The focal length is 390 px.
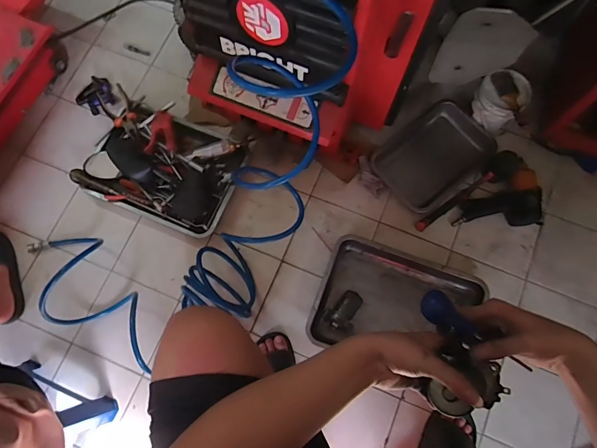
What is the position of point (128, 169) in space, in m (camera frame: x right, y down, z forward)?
(-0.436, -0.137, 0.992)

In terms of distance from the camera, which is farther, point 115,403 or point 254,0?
point 115,403

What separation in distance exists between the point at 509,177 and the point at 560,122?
0.216 meters

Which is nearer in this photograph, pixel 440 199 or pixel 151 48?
pixel 440 199

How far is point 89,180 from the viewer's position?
1.035 meters

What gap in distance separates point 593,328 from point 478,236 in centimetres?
37.4

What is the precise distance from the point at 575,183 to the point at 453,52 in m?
0.559

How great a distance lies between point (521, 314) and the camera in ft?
1.488

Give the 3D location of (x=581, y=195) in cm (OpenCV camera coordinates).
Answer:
(78.3, -7.6, 110.9)

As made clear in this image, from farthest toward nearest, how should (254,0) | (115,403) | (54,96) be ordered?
(54,96), (115,403), (254,0)

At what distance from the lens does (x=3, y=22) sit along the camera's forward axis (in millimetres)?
1051

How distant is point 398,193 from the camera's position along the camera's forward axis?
3.478 ft

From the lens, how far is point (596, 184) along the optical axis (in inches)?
44.40

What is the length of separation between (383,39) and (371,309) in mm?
605

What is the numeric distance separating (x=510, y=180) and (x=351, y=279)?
50.9 cm

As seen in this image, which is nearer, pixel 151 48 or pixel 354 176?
pixel 354 176

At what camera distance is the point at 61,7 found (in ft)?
4.355

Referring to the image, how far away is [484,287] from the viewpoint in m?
0.971

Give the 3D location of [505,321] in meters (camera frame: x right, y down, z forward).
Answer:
(0.242, 0.116, 0.454)

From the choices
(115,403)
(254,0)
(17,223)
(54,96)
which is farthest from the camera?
(54,96)

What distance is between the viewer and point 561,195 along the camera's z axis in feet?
3.612

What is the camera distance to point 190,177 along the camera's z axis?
1.015m

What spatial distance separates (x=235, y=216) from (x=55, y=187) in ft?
1.687
